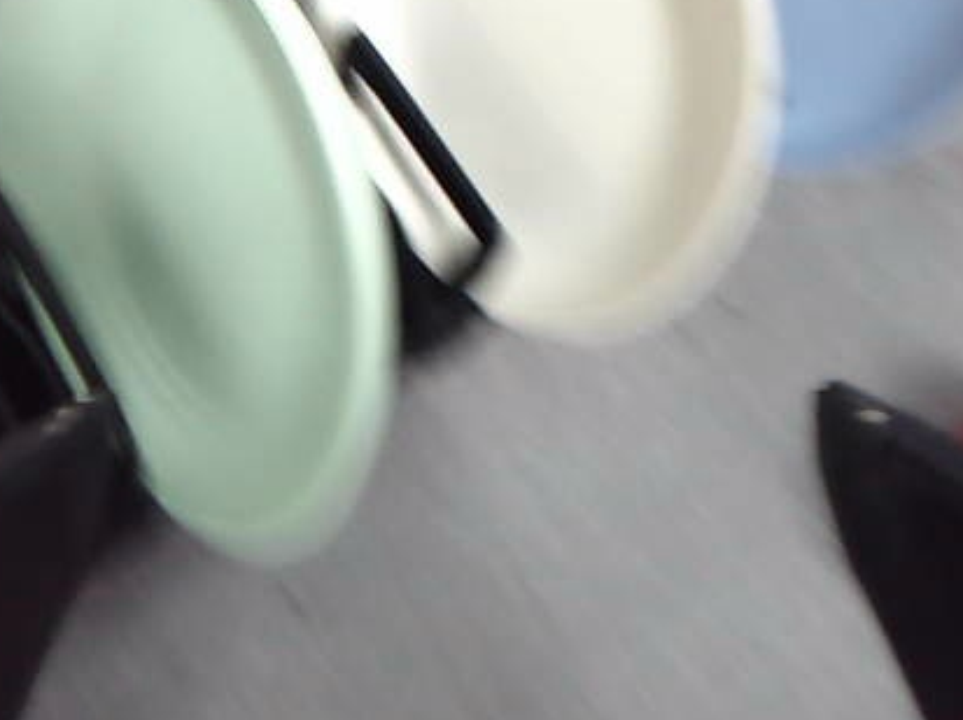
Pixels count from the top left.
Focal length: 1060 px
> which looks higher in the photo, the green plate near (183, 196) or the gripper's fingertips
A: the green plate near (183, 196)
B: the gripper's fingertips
A: the green plate near (183, 196)
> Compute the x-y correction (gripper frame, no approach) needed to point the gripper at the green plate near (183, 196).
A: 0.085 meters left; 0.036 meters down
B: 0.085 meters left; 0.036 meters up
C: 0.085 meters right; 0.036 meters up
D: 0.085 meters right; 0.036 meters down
A: 0.085 meters left; 0.036 meters down
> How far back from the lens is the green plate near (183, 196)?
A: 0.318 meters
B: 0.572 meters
A: 0.318 meters
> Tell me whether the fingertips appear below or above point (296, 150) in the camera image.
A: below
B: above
A: below
